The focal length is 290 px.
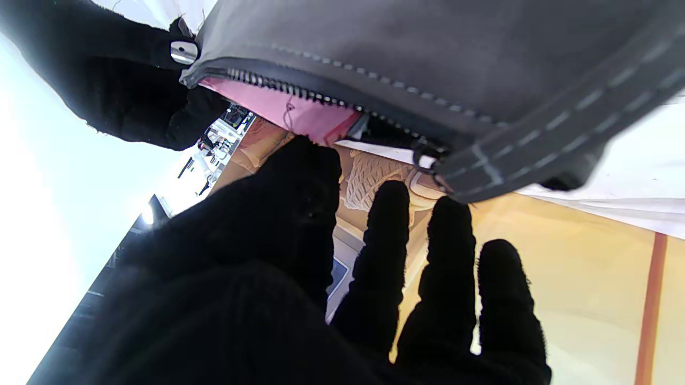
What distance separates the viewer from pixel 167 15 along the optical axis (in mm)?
613

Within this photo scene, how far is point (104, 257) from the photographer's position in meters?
1.077

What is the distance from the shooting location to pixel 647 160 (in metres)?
0.261

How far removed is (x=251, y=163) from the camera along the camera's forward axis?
3.485 ft

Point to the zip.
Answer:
(299, 91)

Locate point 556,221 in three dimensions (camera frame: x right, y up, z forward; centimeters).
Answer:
(31.6, -3.8, 42.4)

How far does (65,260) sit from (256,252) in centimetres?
130.6

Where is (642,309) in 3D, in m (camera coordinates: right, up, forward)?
(0.339, -0.129, 0.321)

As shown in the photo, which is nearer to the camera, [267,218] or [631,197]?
[267,218]

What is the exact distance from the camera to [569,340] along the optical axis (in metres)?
0.337

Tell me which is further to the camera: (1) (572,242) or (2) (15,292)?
(2) (15,292)

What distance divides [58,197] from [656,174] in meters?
1.324

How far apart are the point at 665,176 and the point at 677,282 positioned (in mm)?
151

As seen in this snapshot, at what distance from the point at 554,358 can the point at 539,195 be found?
22.5 centimetres

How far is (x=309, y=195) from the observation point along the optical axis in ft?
0.276

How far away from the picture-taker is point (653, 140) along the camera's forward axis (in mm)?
237

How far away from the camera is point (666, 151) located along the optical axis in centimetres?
24.0

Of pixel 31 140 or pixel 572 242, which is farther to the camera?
pixel 31 140
